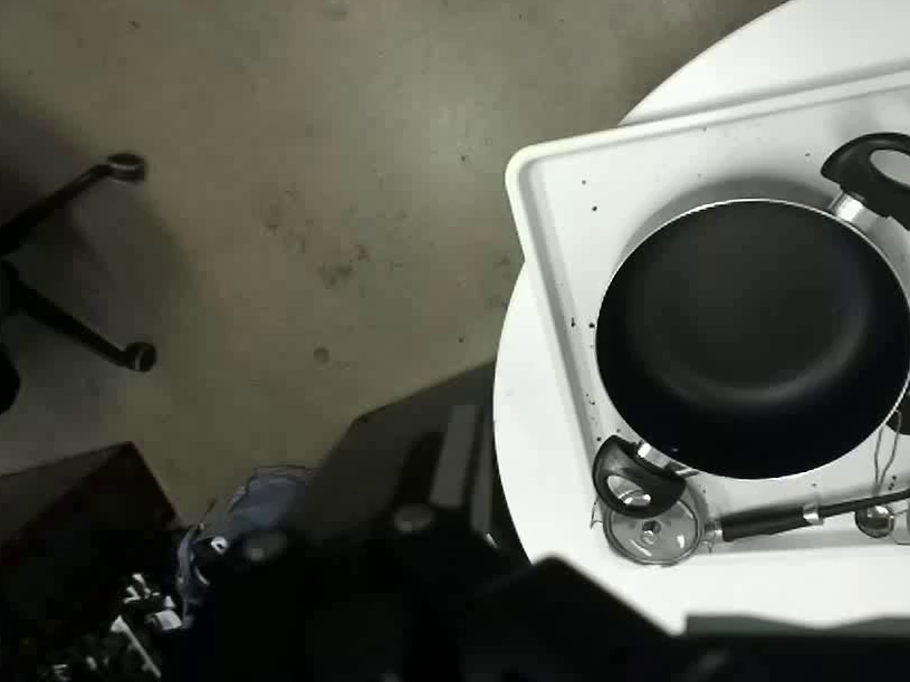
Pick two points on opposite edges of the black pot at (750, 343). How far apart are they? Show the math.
True span ≈ 24.6 cm
Opposite edges: (720, 200), (821, 465)
Span in pixels = √((821 − 720)² + (465 − 200)²) = 284 px
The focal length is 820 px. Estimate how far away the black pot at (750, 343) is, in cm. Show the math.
Depth = focal length × true span ÷ span in pixels = 820 × 24.6 ÷ 284 = 71.0 cm
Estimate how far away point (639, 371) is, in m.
0.754
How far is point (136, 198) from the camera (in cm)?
179.7
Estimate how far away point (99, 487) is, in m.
2.040
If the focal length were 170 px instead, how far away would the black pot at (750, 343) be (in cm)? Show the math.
Depth = focal length × true span ÷ span in pixels = 170 × 24.6 ÷ 284 = 14.7 cm
